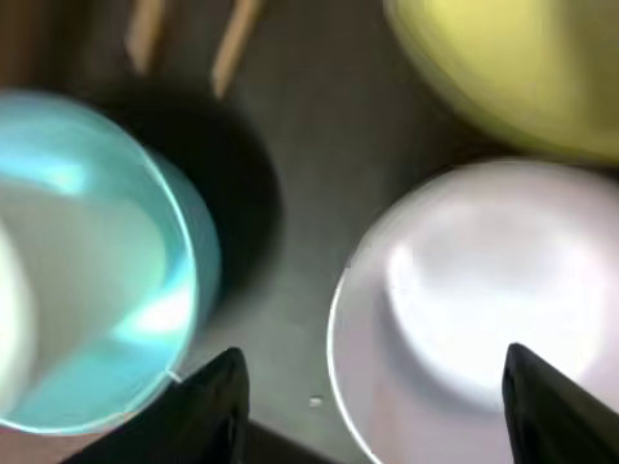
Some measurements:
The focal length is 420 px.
For this frame, decide whether the end effector is aligned with the light blue bowl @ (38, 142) to within 5 cm.
(A) Yes
(B) No
B
How far away along the pointing direction is the light blue bowl from the gripper fingertips?
(A) 4 cm
(B) 2 cm
(C) 15 cm
(D) 8 cm
D
